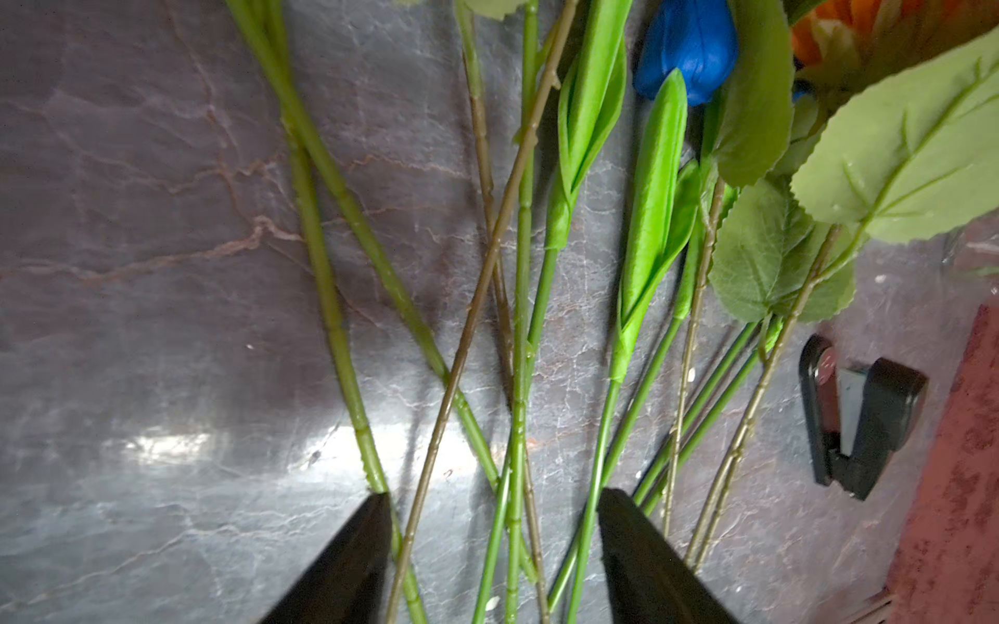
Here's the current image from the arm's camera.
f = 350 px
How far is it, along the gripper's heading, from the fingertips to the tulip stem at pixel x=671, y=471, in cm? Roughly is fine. 8 cm
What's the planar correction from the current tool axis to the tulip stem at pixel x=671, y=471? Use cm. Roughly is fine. 10 cm to the right, 8 cm down
